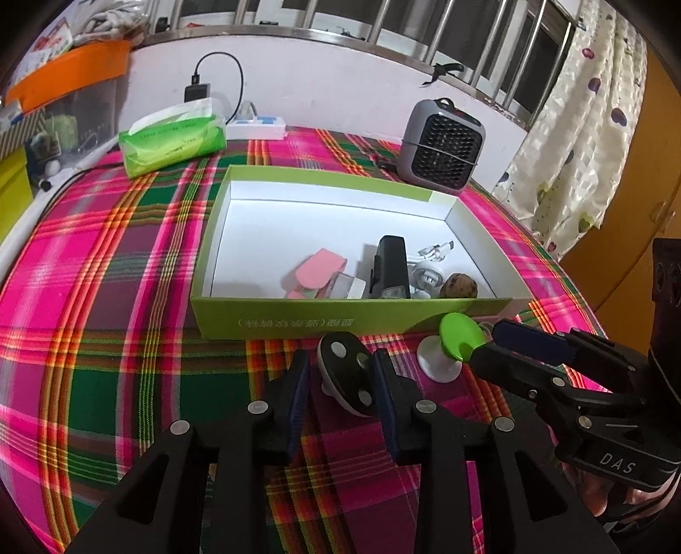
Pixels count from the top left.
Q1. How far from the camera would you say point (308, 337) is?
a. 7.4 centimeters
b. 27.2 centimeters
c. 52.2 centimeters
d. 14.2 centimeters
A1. d.

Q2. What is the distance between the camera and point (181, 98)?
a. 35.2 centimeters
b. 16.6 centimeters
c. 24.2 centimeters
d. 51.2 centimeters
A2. a.

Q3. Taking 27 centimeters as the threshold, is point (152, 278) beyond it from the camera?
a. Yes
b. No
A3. b.

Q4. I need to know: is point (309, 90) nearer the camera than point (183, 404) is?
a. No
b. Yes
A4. a.

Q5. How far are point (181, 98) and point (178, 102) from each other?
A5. 1.0 centimeters

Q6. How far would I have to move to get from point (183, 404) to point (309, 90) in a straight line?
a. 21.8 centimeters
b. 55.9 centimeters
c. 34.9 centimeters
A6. b.

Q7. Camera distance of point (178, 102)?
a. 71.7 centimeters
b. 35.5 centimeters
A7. b.

